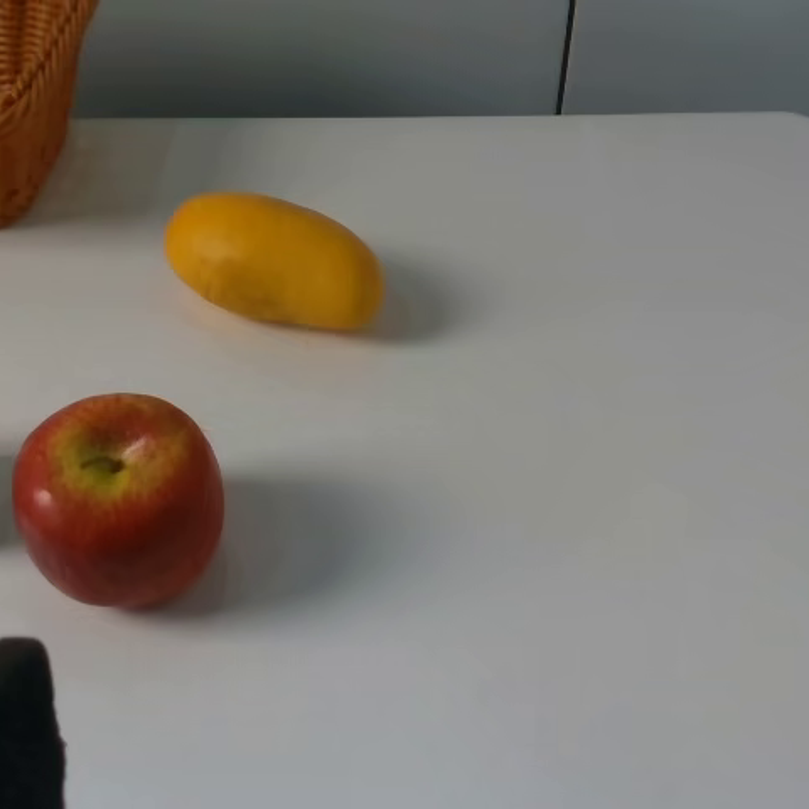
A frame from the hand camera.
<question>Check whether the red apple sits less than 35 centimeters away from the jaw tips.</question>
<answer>Yes.</answer>
